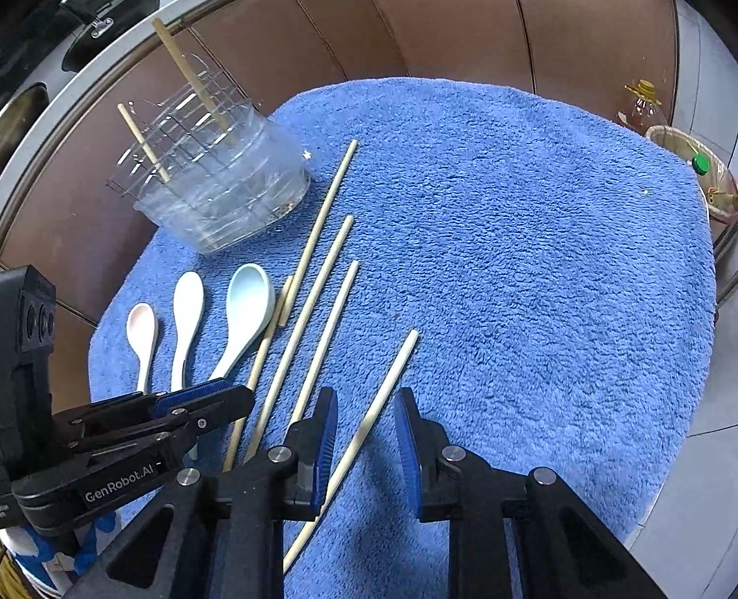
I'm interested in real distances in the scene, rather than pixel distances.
* **Euclidean the spot at (519, 101)–the spot at (496, 465):** 30 cm
* **Euclidean the spot at (324, 91)–the spot at (451, 388):** 46 cm
* **Euclidean the spot at (278, 149)–the spot at (196, 362):** 18 cm
* **the spot at (278, 149) camera range:** 21 cm
* **the spot at (196, 362) camera depth:** 22 cm
